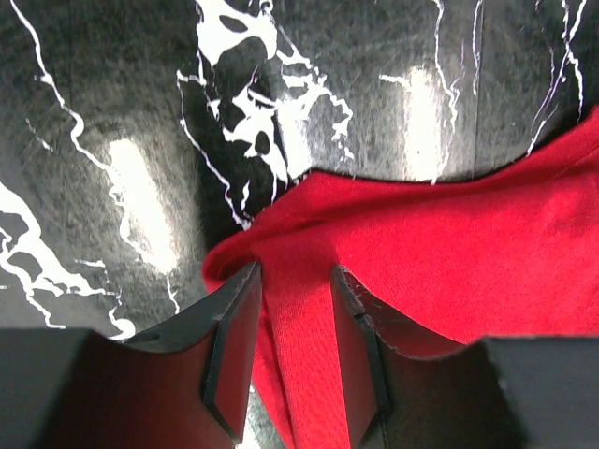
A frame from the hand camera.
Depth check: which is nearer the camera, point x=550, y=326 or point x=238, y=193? Point x=238, y=193
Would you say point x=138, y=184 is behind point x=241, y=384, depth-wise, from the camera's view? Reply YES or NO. YES
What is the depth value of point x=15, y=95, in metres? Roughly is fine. 0.12 m
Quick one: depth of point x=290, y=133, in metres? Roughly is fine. 0.15 m
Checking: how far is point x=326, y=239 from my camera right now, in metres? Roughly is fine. 0.15 m
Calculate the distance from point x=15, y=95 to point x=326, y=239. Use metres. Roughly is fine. 0.12 m
